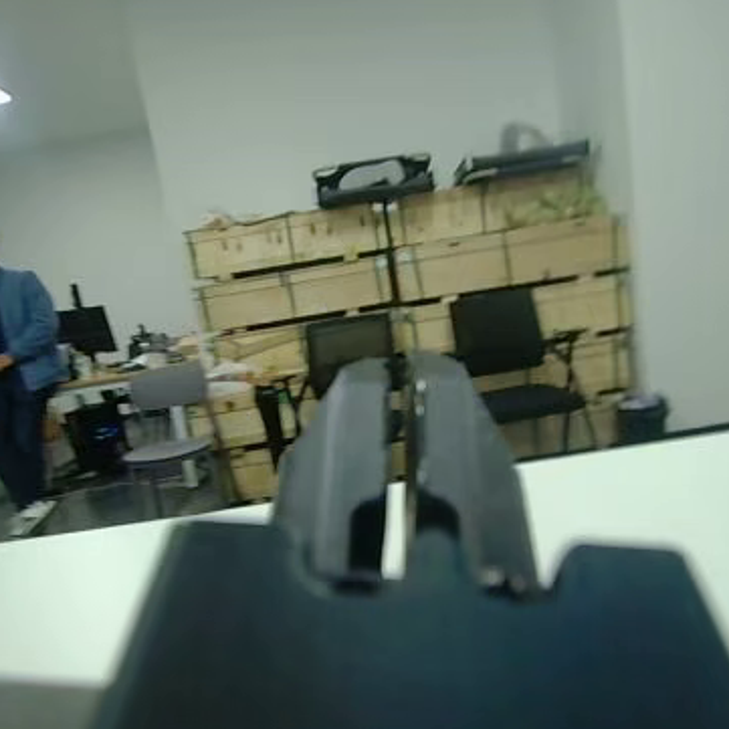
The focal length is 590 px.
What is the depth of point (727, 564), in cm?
42.4
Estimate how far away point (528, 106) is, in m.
3.24
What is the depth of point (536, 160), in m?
2.97
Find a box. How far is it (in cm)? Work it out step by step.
Location: (566, 249)
Opposite edges: (510, 258), (612, 242)
Span in the image = sqrt((612 - 510)^2 + (258 - 242)^2) = 103 px
Actual span ≈ 48.3 cm
Depth = focal length * actual span / span in the image = 590 * 48.3 / 103 = 276.7 cm
